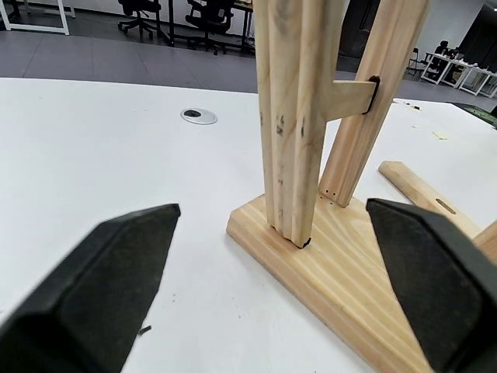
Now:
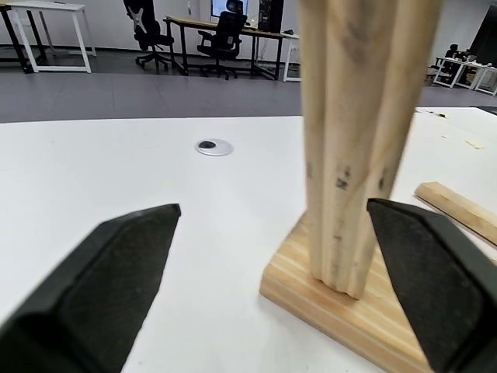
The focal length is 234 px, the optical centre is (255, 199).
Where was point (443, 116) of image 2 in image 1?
[418, 108]
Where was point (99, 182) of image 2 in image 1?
[87, 138]
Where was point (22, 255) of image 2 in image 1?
[18, 194]
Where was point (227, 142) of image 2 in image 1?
[212, 113]
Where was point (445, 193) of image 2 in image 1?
[401, 172]
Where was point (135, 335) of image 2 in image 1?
on the gripper
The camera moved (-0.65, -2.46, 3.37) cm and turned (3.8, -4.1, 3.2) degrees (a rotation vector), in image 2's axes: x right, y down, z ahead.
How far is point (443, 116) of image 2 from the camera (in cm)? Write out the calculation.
In image 1: (418, 108)
Lens distortion: small
With the camera's turn undone = (418, 108) rotated by (-3.8, 4.1, -3.2) degrees = (434, 112)
Parallax in x = 434 - 443 = -9 px, too small to triangulate
Depth: about 76.5 cm
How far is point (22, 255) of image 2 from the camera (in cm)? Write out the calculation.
In image 1: (18, 194)
Lens distortion: small
With the camera's turn undone = (18, 194) rotated by (-3.8, 4.1, -3.2) degrees = (50, 221)
Parallax in y = 221 - 255 = -34 px
Pixels from centre = 221 - 199 = 22 px
Depth = (focal length * move down - pixels from centre * move ahead) / parallax = (234 * (-2.46) - 22 * 3.37) / (-34) = (-575.64 - 74.14) / (-34) = -649.78 / (-34) = 19.1 cm
